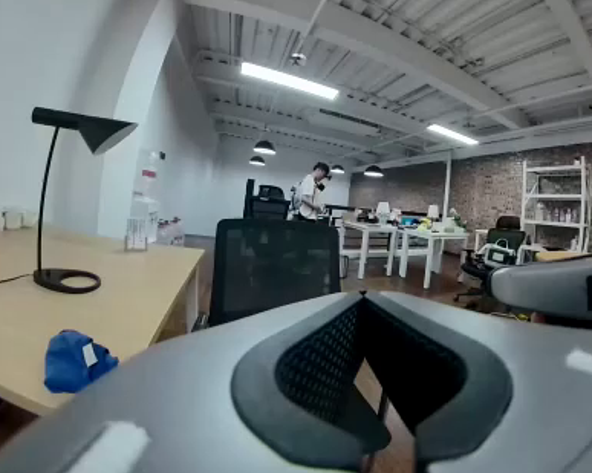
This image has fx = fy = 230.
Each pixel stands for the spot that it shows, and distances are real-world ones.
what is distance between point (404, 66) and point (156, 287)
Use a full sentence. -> Point (404, 66) and point (156, 287) are 2.74m apart.
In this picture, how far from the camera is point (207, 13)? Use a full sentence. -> Point (207, 13) appears at a camera distance of 1.87m.
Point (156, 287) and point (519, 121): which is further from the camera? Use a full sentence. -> In this photo, of point (156, 287) and point (519, 121), the more distant one is point (519, 121).
